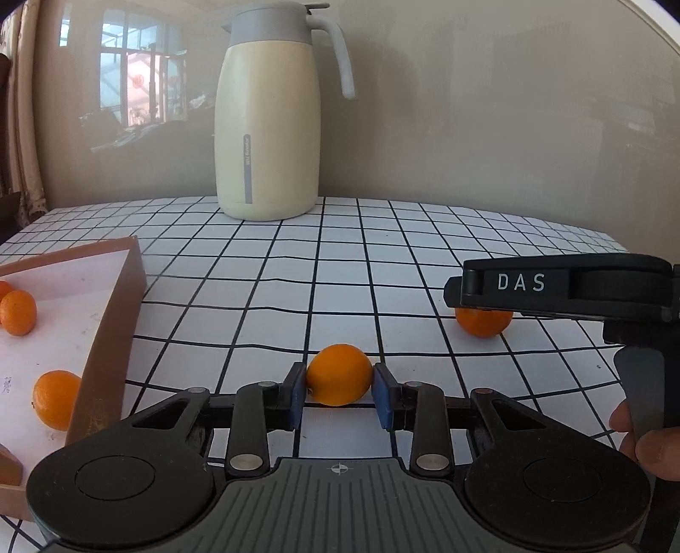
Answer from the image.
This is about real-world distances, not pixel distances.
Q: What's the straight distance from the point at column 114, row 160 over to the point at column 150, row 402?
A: around 51.3cm
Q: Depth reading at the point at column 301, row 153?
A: around 33.9cm
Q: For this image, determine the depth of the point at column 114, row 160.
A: around 43.1cm
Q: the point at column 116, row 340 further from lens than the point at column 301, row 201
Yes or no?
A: no
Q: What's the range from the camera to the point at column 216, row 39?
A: around 33.9cm
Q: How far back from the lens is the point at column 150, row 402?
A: around 14.8cm
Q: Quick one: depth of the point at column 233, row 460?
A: around 6.1cm
